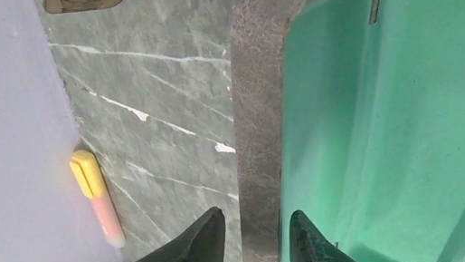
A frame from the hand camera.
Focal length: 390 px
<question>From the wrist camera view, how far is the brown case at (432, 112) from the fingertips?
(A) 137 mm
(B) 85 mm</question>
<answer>B</answer>
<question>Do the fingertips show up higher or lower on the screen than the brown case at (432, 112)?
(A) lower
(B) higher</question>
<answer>A</answer>
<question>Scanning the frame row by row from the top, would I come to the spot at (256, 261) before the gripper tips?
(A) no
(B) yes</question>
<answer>A</answer>
